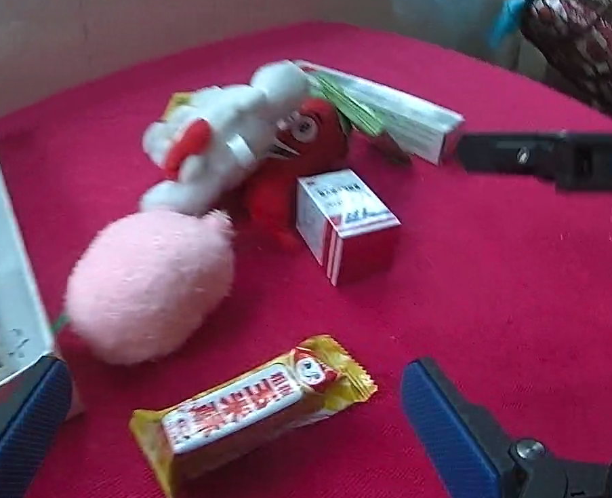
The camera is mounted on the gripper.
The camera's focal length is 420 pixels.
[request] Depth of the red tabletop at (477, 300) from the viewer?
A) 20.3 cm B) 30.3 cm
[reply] A) 20.3 cm
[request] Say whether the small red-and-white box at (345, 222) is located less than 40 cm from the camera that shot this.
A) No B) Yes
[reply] B) Yes
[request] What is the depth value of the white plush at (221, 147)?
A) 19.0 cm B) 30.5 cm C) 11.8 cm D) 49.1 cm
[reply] A) 19.0 cm
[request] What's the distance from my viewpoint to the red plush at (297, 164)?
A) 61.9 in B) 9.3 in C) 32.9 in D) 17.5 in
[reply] B) 9.3 in
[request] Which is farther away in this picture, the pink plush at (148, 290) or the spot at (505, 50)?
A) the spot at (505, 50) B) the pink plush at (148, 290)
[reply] A) the spot at (505, 50)
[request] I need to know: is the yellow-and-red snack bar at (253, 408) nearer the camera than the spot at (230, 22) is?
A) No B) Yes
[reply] B) Yes
